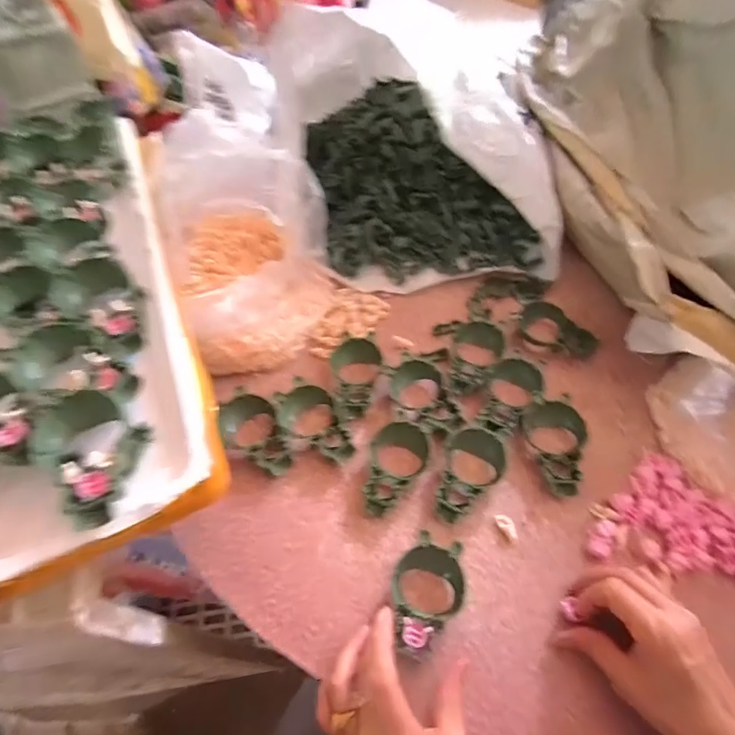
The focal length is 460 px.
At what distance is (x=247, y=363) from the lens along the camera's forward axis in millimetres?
517

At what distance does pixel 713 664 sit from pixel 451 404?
10.91 inches

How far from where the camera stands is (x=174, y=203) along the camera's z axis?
0.48 m

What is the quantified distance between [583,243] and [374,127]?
336mm

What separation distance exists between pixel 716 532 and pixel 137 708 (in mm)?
1075

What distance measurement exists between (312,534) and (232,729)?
30.71 inches

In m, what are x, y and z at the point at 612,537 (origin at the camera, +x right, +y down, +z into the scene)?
(0.221, 0.153, 0.405)

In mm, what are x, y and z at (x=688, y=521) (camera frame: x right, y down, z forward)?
(291, 140, 407)

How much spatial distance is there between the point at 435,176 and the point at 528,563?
1.645ft

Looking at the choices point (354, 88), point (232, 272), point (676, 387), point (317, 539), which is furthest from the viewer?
point (354, 88)

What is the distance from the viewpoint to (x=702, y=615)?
36.8 cm

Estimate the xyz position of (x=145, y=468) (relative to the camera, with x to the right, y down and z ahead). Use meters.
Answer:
(-0.153, 0.070, 0.317)

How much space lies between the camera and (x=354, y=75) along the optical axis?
792 mm

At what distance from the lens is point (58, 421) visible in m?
0.32

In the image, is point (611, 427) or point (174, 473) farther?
point (611, 427)

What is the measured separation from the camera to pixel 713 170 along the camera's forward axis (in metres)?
0.62

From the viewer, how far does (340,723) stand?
313mm

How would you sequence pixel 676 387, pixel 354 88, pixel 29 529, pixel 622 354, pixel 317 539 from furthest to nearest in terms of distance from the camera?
pixel 354 88 → pixel 622 354 → pixel 676 387 → pixel 317 539 → pixel 29 529

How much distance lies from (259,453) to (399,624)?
0.20 metres

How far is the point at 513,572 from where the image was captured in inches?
15.62

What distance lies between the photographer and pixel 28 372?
1.149 feet

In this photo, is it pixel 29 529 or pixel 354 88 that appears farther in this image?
pixel 354 88
